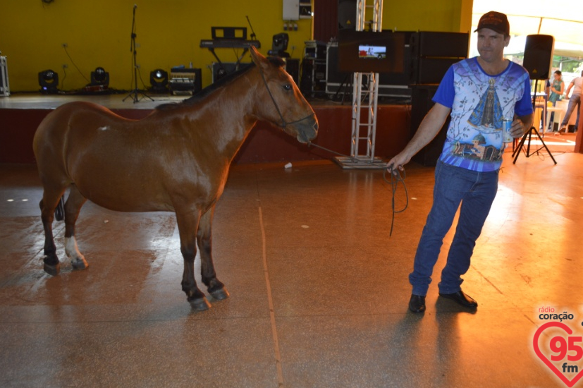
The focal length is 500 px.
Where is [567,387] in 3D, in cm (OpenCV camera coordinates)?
(131, 92, 238)

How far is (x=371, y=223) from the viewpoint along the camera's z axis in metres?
4.93

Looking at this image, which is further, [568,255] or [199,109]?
[568,255]

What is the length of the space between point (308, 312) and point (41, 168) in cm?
208

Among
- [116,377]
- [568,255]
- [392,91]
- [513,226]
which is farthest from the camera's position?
[392,91]

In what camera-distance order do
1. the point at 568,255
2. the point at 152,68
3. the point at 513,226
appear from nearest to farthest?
the point at 568,255
the point at 513,226
the point at 152,68

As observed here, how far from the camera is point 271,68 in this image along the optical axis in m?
2.91

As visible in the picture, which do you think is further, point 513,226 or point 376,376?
point 513,226

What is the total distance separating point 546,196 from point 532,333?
3.68m

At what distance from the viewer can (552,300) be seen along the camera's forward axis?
10.7ft

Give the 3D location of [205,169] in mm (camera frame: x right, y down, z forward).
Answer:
(-506, -143, 2980)

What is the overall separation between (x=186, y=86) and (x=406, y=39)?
480 cm

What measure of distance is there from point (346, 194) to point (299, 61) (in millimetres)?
7351

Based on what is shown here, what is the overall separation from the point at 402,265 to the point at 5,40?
12.0m

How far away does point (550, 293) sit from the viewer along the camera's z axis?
133 inches

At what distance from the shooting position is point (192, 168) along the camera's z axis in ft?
9.71

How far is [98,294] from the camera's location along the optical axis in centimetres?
330

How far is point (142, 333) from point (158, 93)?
9655 mm

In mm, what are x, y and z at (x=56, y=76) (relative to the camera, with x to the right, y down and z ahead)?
(-5397, -2692, 11625)

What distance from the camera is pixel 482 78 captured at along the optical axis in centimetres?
275

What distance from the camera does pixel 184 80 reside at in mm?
11071

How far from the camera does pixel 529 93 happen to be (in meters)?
2.98

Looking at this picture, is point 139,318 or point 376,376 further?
point 139,318
